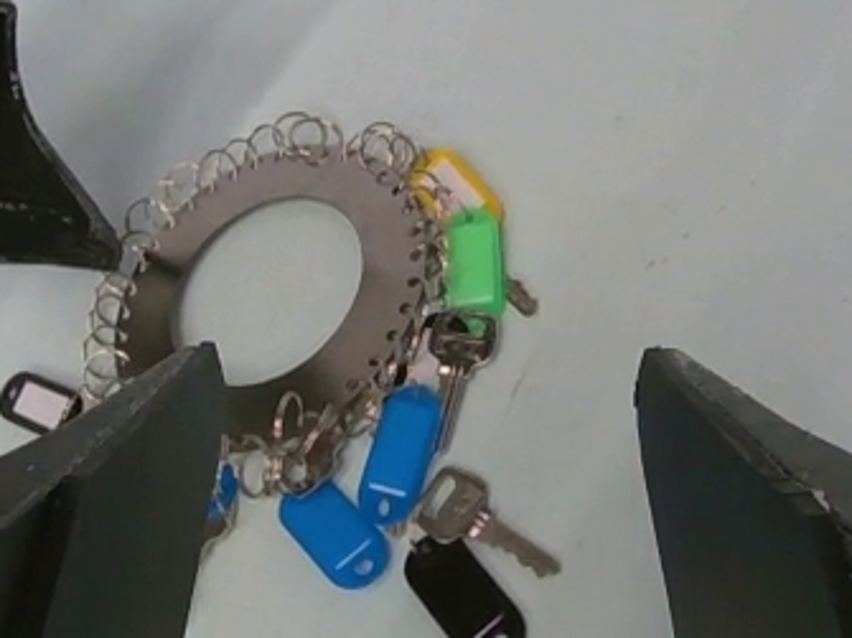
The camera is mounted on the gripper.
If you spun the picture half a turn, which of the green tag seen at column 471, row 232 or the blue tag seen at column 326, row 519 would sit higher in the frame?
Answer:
The blue tag.
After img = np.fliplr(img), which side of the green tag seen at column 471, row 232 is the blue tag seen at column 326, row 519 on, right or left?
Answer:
Right.
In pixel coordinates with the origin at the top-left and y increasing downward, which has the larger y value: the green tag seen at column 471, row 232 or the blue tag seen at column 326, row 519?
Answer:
The blue tag.
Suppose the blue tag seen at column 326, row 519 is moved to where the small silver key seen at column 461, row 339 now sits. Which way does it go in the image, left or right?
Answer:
Right.
